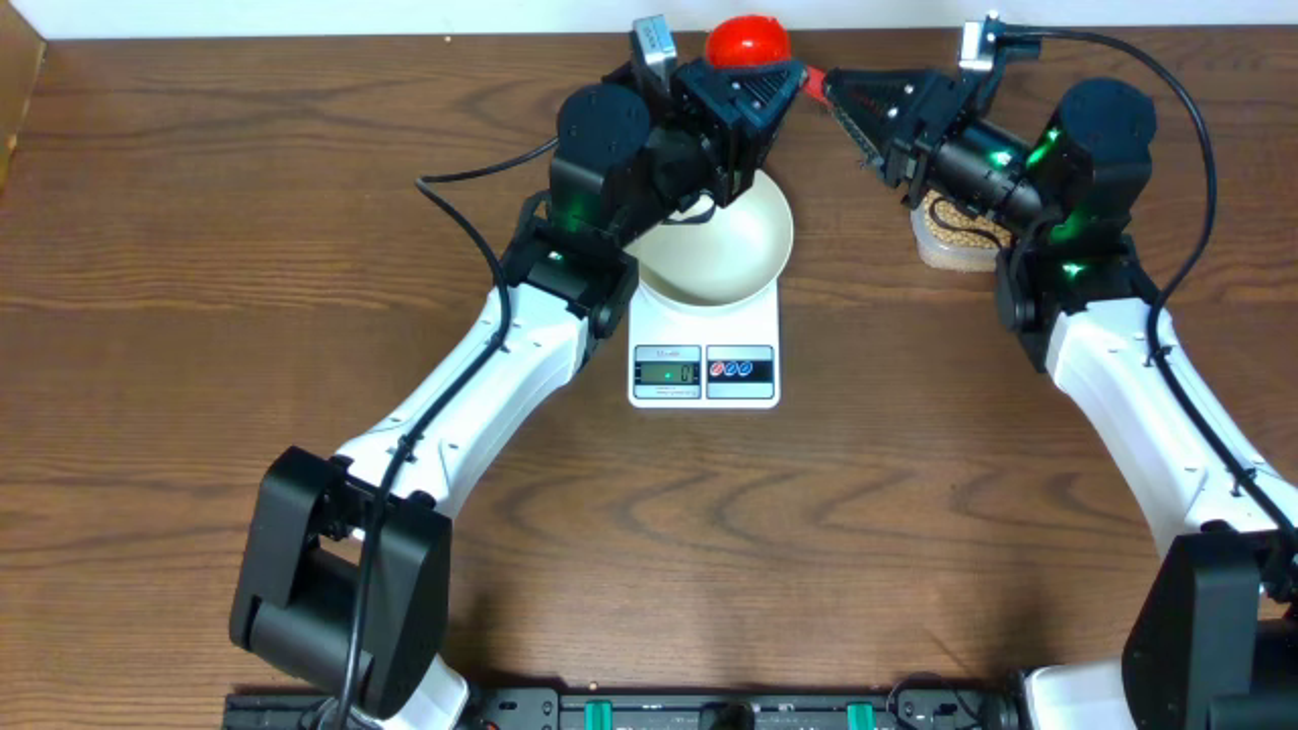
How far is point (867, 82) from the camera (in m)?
0.669
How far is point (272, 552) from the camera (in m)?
0.447
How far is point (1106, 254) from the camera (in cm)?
62.0
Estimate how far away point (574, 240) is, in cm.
61.1
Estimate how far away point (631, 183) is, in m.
0.572
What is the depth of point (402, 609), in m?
0.434
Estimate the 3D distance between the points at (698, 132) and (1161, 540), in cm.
37.3
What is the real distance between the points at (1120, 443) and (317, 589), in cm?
44.2
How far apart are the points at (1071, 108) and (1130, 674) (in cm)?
32.3
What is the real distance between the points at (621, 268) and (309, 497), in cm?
26.4
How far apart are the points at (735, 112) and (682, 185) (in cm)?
6.0
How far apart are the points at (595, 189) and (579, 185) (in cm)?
1.0
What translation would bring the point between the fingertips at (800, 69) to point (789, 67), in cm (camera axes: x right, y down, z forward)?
-0.9, 0.1, -0.8
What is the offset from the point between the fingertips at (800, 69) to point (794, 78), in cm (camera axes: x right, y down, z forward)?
-0.6, 1.0, -1.2
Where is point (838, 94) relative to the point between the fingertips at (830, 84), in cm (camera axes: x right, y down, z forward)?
0.3, 1.2, -1.6
